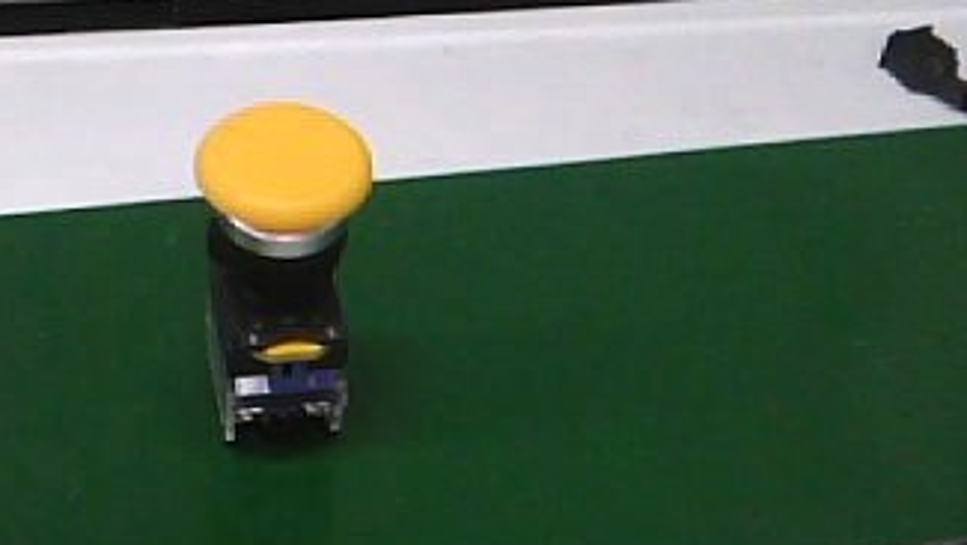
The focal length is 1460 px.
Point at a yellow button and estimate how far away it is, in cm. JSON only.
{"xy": [284, 165], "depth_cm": 30.5}
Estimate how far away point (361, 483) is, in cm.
35.1
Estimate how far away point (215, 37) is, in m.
0.581
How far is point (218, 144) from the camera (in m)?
0.307
